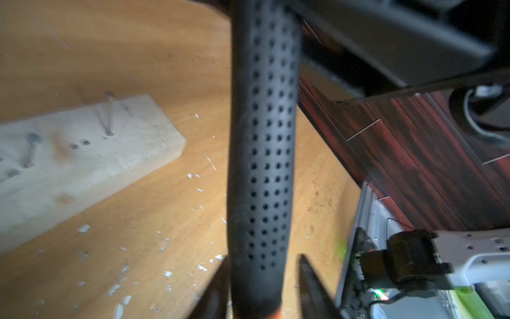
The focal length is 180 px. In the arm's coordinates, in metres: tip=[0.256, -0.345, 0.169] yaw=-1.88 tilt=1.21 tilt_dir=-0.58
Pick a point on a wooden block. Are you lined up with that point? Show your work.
Wooden block: pixel (87, 163)
Going straight down, the gripper lands at: (178, 286)
Offset right in the picture ≈ -0.115 m
Offset up in the picture ≈ 0.081 m
Picture right, in the arm's axes = (cos(yaw), sin(yaw)) = (cos(-1.88), sin(-1.88)) = (-0.304, -0.953)
Picture up, in the arm's axes = (-sin(yaw), cos(yaw)) = (0.953, -0.304)
Move = offset right × picture right + offset up × picture up = -0.115 × (-0.304, -0.953) + 0.081 × (0.953, -0.304) = (0.112, 0.085) m
New position = tip + move = (0.256, -0.345) + (0.112, 0.085) = (0.368, -0.260) m
Length of the move = √(0.112² + 0.085²) = 0.141 m
Lined up (within 0.02 m)? 0.141 ≥ 0.02, so no
